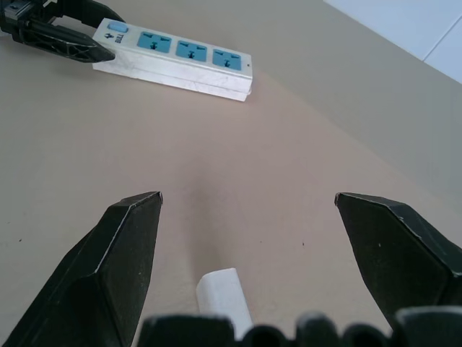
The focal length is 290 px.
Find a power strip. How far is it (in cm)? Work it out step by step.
Location: (151, 56)
Edges: (100, 43), (251, 81)
Size in the image = √((251 - 100)² + (81 - 43)²) = 156 px
Actual size ≈ 16.3 cm
Depth = focal length · actual size / size in the image = 290 · 16.3 / 156 = 30.3 cm
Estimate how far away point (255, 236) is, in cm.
25.5
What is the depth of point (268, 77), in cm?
41.6
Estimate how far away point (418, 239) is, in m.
0.06
